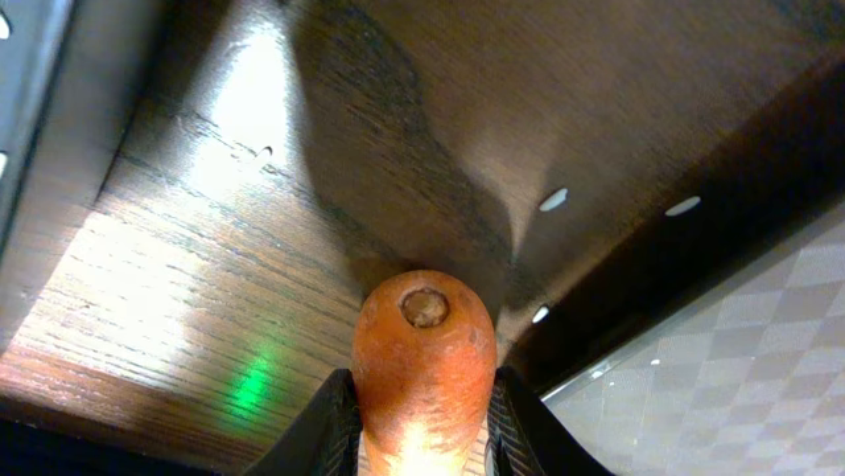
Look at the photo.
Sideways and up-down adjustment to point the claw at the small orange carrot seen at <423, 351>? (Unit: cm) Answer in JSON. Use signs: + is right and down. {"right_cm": 0.1, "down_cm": -2.1}
